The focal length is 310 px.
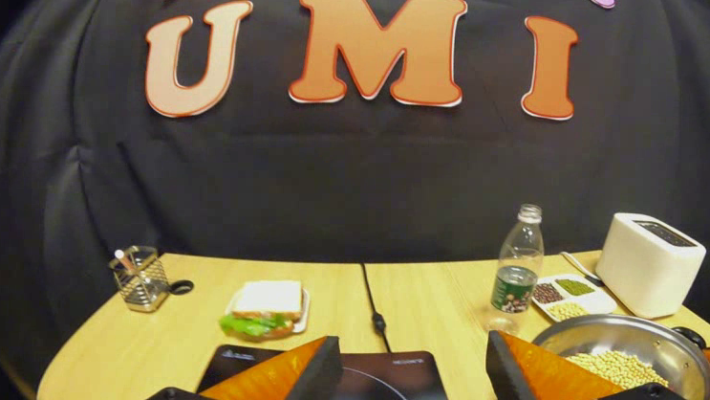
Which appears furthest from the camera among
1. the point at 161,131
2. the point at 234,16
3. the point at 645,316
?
the point at 161,131

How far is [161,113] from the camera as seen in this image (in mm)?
646

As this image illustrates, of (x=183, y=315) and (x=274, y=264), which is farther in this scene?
(x=274, y=264)

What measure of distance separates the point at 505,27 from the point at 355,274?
704 millimetres

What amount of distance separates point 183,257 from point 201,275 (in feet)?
0.348

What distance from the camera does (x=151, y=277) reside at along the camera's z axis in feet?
1.526

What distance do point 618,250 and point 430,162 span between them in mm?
447

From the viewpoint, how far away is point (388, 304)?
46.7 centimetres

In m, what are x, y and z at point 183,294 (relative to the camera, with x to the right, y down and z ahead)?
(-0.332, 0.195, 0.491)

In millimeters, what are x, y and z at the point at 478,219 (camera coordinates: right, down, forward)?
(289, 53, 676)

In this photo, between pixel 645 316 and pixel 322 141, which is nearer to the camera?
pixel 645 316

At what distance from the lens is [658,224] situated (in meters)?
0.374

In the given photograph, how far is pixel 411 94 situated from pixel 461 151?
0.589ft

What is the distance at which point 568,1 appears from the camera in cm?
49.5

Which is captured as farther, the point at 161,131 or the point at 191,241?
the point at 191,241

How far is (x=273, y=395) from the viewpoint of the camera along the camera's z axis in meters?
0.087

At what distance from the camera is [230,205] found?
697 millimetres

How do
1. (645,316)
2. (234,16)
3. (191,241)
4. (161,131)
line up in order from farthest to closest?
1. (191,241)
2. (161,131)
3. (234,16)
4. (645,316)

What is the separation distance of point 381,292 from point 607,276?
0.444m

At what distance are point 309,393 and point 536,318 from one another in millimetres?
446

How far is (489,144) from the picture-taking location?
62.6 centimetres

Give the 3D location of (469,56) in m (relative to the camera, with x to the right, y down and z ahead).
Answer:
(0.238, -0.361, 0.571)

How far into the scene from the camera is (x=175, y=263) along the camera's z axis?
1.970ft
